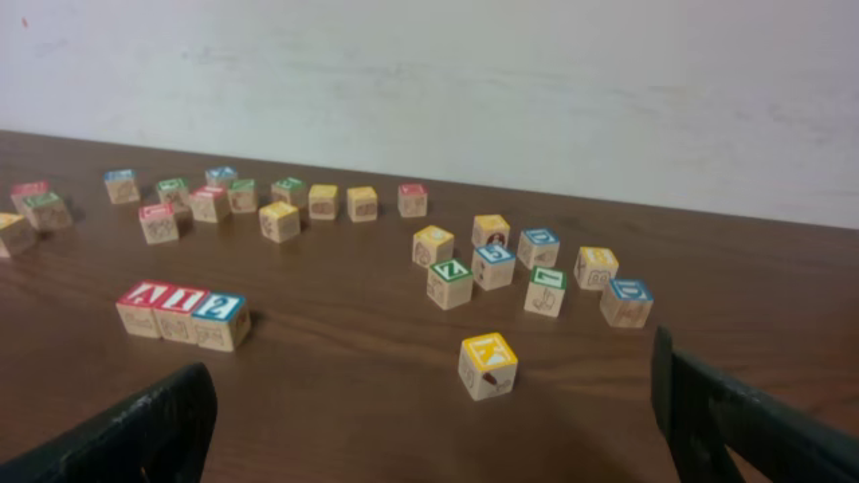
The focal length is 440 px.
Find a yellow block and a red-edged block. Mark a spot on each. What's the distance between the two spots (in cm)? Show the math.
Yellow block: pixel (490, 353), depth ~ 29.8 cm
Red-edged block: pixel (136, 303), depth ~ 32.2 cm
Difference across the image ~ 26.2 cm
Depth difference = 32.2 - 29.8 = 2.4 cm
Distance = sqrt(difference across the image**2 + depth difference**2) = sqrt(26.2**2 + 2.4**2) = 26.3 cm
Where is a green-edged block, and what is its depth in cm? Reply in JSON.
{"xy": [546, 277], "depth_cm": 38.1}
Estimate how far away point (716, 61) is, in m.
0.50
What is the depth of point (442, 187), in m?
0.61
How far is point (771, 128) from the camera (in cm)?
53.0
